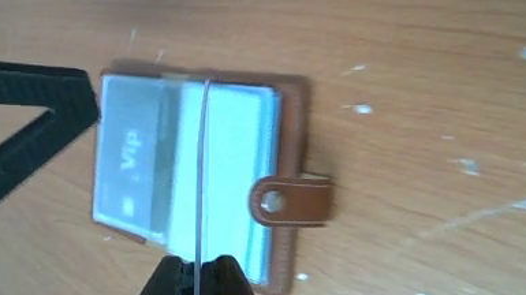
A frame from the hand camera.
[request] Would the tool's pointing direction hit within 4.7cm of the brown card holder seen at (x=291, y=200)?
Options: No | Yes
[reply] No
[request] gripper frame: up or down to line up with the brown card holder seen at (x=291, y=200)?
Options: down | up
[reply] down
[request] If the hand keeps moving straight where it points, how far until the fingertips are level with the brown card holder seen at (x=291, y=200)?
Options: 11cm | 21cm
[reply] 11cm
